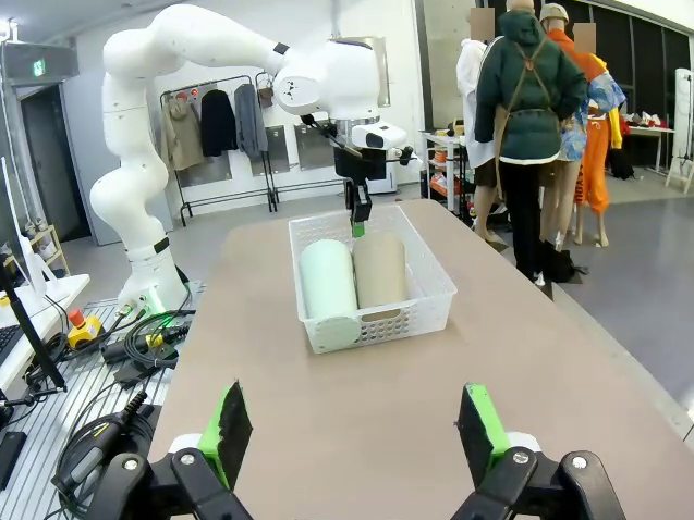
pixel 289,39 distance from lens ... 139.2 in
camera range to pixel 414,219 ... 37.9 in
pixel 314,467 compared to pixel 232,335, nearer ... pixel 314,467
